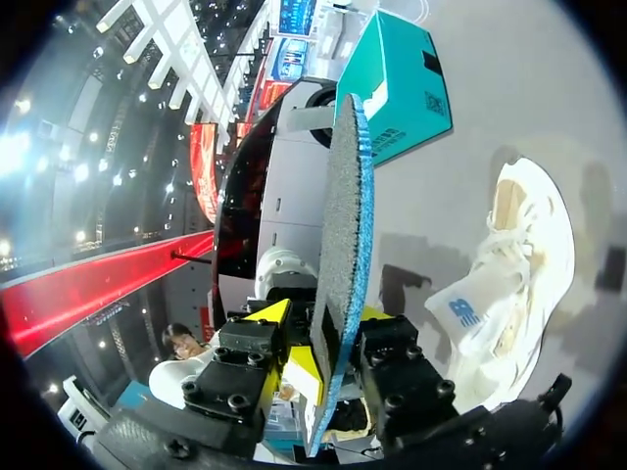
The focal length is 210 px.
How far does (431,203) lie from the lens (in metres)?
0.352

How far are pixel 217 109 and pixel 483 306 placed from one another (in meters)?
7.618

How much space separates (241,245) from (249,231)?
0.208 metres

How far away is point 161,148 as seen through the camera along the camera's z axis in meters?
4.238

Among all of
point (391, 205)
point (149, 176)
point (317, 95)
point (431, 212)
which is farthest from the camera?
point (149, 176)

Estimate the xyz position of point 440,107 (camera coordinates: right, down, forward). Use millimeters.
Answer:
(215, -208, 275)

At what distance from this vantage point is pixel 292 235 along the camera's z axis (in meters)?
2.529

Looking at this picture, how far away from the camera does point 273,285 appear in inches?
8.05

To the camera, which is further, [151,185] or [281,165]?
[151,185]

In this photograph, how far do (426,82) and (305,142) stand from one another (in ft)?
7.831

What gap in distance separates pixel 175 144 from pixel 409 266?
21.833 feet

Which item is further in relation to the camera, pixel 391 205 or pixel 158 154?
pixel 158 154

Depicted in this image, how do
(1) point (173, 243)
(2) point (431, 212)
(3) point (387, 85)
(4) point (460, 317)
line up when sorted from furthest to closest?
(1) point (173, 243) → (2) point (431, 212) → (3) point (387, 85) → (4) point (460, 317)

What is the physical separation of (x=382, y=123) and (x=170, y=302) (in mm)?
7451

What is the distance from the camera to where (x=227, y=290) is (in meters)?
2.493

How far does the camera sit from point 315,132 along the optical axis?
250.9 cm

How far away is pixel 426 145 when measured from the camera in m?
0.364

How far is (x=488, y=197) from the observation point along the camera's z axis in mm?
217

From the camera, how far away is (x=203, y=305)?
18.282 ft

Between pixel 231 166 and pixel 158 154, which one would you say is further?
pixel 158 154

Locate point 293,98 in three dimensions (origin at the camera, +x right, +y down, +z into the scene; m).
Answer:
(-0.335, -1.733, 2.445)

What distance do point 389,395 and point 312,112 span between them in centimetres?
78.5

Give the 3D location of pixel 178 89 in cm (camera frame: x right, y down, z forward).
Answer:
(-408.3, -399.2, 408.0)
